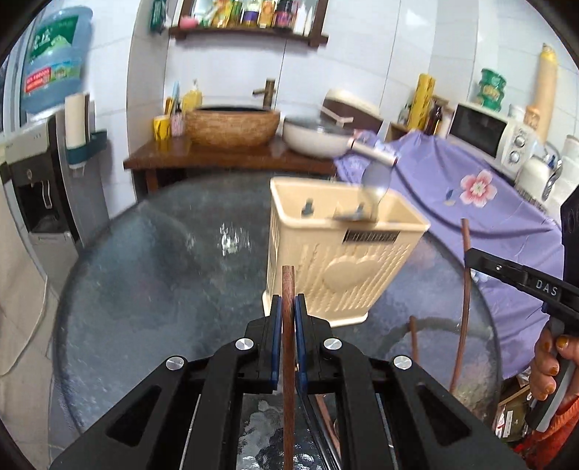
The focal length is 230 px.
(1) The white pan seen at (319, 137) — depth?
Solution: 28.9 inches
(2) How much distance separates the camera from the purple flowered cloth seen at (470, 187)?
Solution: 25.3 inches
(3) Tell me which of the surface at (311, 296) and the woven basin seen at (231, 126) is more distant from the lens.
Solution: the woven basin seen at (231, 126)
(4) Estimate how far from the lens the cream plastic utensil basket seen at (338, 260) is.
Solution: 7.1 inches
(5) Estimate the distance between the camera and the spoon seen at (376, 179).
Solution: 7.8 inches
(6) Estimate the depth separation of the wooden counter seen at (223, 153) relative to the surface at (310, 333).
Solution: 25.2 inches
(7) Who is nearer to the camera, the brown chopstick seen at (289, 348) or the surface at (325, 313)?
Solution: the brown chopstick seen at (289, 348)
(8) Compare the surface at (242, 250) with the surface at (406, 239): which one is closer to the camera?
Solution: the surface at (406, 239)
